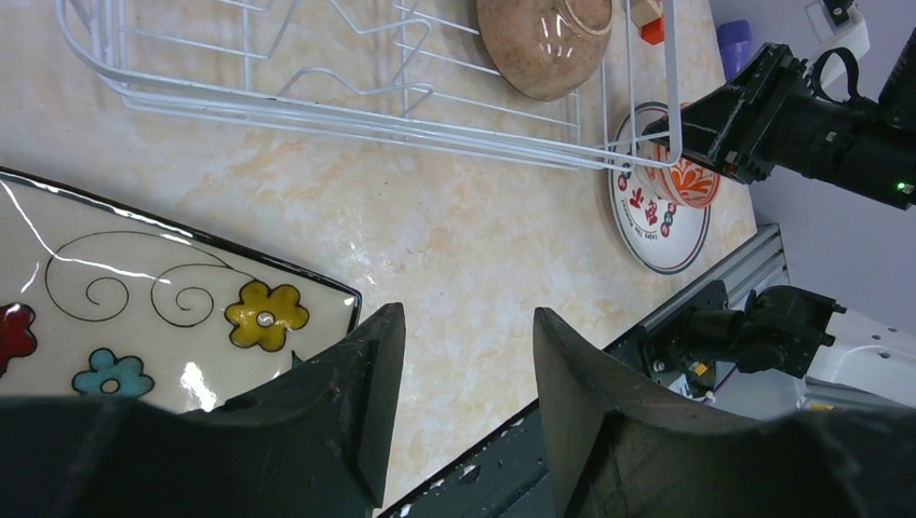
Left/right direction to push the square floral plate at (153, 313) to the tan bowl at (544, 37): right.
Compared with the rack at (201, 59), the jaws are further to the right in the image.
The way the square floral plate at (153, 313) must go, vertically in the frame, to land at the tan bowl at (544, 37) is up.
